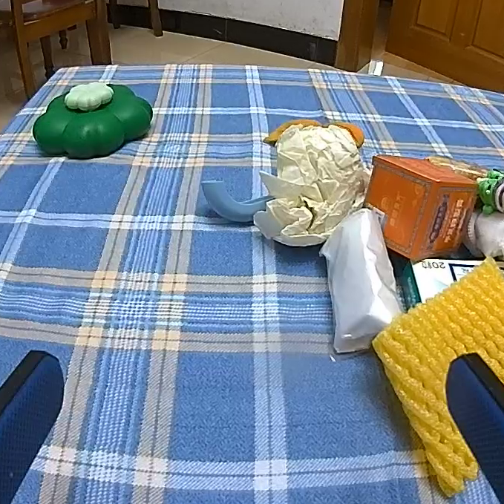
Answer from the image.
| the white plastic packet located at column 364, row 297 width across | 3.2 cm |
| the orange box located at column 421, row 200 z distance from camera | 21.8 cm |
| the white plastic packet located at column 364, row 297 distance to camera | 19.9 cm |
